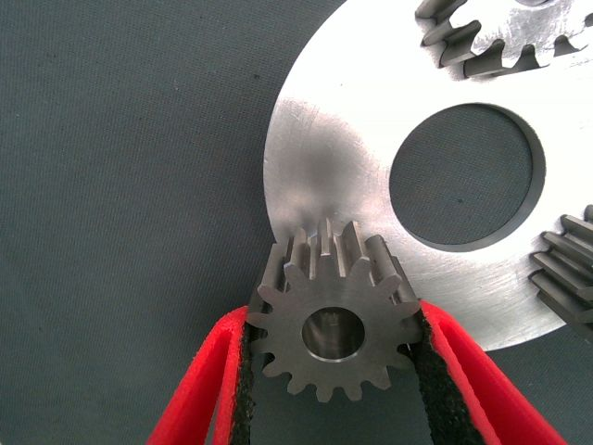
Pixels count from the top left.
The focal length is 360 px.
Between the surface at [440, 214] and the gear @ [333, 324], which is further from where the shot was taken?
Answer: The surface at [440, 214].
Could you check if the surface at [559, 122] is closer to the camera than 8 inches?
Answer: Yes.
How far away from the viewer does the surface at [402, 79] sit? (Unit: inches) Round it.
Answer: 4 inches.
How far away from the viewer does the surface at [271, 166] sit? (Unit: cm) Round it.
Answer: 13 centimeters.
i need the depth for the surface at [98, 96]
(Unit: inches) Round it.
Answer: 5 inches.
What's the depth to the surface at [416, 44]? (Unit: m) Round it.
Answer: 0.11 meters.
